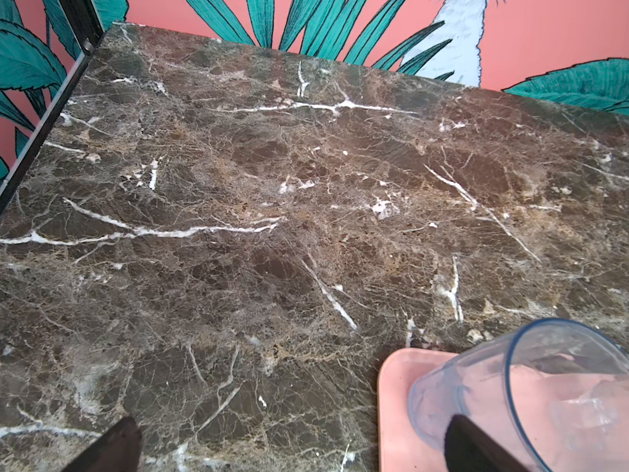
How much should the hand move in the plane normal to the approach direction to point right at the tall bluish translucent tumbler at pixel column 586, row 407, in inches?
right 7.0 in, down 2.8 in
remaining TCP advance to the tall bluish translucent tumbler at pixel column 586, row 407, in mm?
64 mm
